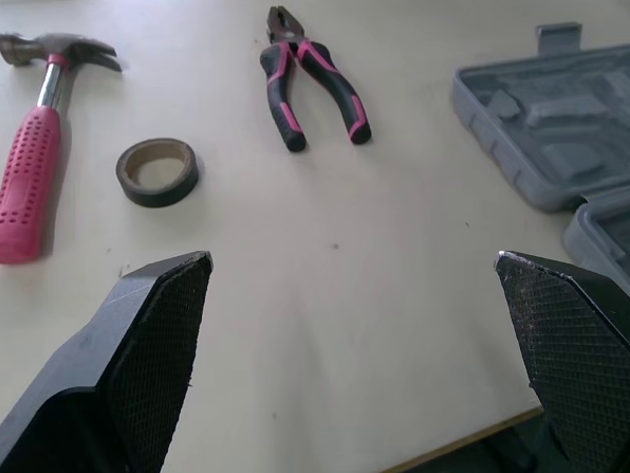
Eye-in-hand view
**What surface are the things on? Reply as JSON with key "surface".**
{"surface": "white tabletop"}

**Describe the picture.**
Between two black gripper fingers, a pale tabletop holds a pink-handled hammer, a dark roll of tape, black and pink pliers, and an open grey plastic case.

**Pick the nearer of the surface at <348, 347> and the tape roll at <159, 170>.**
the surface at <348, 347>

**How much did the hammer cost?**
I can't tell the hammer's price from the photo.

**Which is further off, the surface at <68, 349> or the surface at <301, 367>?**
the surface at <301, 367>

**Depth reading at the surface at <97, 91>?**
roughly 10.5 in

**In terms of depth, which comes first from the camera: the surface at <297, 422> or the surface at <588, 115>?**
the surface at <297, 422>

